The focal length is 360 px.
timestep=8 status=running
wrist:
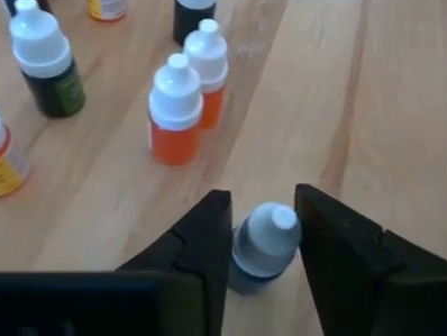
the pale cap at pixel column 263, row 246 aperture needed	0.7 inches
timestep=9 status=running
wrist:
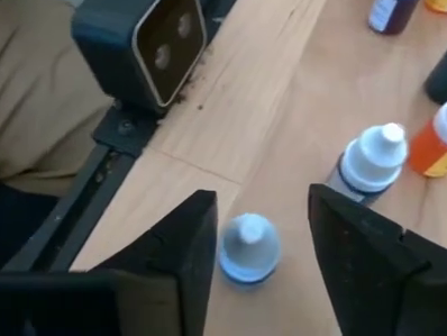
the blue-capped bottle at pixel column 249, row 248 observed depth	3.7 inches
